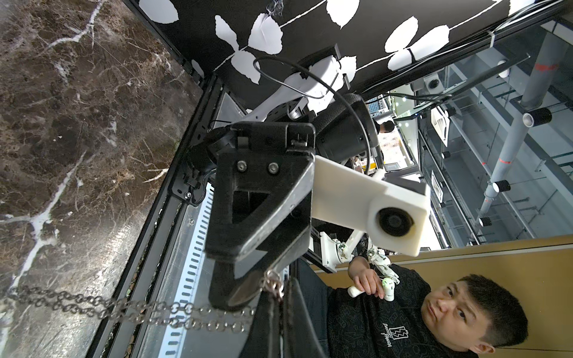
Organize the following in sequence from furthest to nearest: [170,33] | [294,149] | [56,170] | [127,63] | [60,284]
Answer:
[170,33], [127,63], [56,170], [60,284], [294,149]

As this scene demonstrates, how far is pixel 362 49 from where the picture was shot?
584 mm

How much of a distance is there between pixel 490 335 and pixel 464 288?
0.401ft

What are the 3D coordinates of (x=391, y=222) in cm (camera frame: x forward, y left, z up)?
(11.5, -6.3, -2.6)

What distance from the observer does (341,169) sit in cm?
13.2

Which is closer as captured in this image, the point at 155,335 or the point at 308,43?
the point at 155,335

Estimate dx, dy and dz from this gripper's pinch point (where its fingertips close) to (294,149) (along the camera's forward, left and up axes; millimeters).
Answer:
(32, -8, 65)

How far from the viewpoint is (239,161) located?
0.118 meters

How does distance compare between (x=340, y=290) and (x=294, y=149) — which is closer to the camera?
(x=294, y=149)

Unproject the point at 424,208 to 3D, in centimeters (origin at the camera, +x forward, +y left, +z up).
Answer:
(10.4, -7.4, -1.7)

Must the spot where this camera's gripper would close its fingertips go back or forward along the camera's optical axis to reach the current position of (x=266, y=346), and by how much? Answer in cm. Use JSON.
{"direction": "back", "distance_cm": 3.7}

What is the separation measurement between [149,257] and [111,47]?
364mm

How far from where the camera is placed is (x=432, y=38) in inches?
22.06

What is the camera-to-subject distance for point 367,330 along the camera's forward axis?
0.813 m

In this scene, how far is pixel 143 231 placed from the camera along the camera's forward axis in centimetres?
34.2

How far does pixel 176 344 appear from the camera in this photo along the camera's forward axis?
0.335 m

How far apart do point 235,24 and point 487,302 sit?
3.616 ft

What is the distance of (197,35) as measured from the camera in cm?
55.8

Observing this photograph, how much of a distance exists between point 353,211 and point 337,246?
39.12 inches

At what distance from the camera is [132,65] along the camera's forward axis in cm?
39.8

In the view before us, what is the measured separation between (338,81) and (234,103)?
403 mm

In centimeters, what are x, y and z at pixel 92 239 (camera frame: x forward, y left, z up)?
(27.8, 26.2, -8.5)

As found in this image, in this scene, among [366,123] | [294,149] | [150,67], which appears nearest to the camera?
[294,149]

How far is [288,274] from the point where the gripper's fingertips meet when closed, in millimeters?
679

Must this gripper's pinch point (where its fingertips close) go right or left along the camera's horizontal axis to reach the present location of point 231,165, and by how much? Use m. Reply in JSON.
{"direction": "left", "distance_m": 0.029}

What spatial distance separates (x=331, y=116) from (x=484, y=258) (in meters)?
1.330

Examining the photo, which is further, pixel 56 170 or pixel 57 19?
pixel 57 19
